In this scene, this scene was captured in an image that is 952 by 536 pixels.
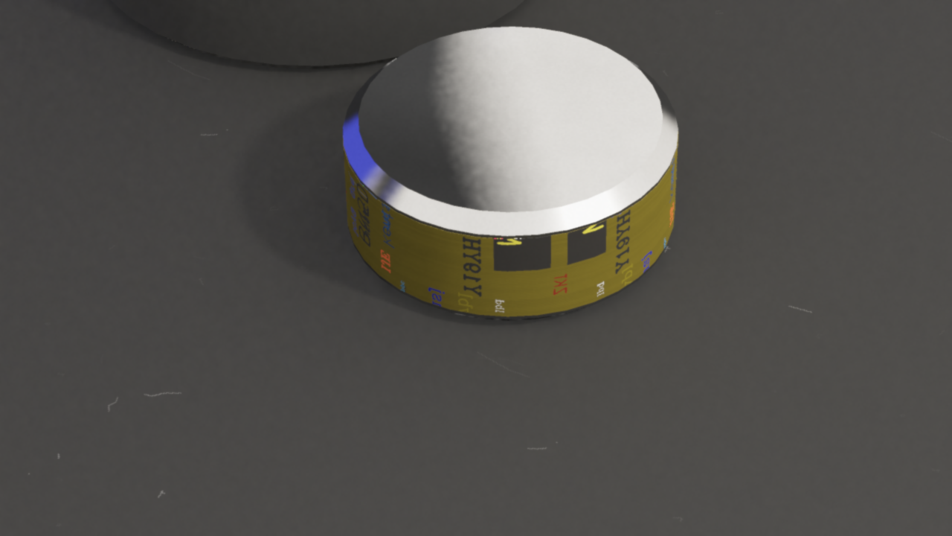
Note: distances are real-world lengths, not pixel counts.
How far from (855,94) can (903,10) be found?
0.043 m

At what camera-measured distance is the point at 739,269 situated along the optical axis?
27.53 inches

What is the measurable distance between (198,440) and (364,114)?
9.7 centimetres

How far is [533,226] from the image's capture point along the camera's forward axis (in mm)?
662

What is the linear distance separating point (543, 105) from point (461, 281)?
0.053 meters

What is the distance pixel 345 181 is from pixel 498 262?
53 millimetres

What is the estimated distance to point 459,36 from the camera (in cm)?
71.8

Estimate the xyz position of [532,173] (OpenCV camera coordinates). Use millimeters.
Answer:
(14, -23, 674)

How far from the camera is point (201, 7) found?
2.484ft

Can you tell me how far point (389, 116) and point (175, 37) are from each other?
0.103 m

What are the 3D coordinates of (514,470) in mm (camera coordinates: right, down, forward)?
(9, 48, 645)

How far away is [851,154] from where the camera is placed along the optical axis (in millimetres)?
735

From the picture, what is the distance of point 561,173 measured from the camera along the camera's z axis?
67.4 centimetres

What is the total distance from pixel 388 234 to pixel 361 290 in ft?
0.074

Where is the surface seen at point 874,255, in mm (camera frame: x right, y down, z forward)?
(102, -3, 703)

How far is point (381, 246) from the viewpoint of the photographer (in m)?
0.684

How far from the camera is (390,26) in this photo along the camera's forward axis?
75.7cm

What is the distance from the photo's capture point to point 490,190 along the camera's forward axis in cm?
66.9
